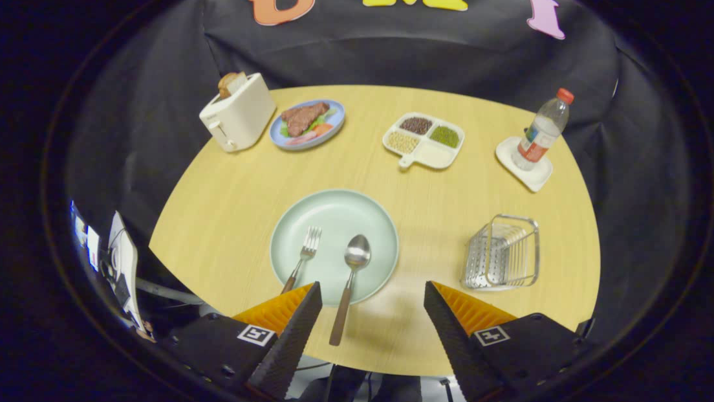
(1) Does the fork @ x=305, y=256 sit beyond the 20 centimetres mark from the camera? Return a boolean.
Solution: true
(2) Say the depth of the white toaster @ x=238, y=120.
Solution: about 39.3 centimetres
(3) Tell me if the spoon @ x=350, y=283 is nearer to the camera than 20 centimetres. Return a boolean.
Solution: false
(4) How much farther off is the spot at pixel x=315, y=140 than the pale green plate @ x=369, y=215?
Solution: about 9.9 centimetres
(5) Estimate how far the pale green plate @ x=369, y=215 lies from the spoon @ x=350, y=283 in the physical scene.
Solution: about 12.5 centimetres
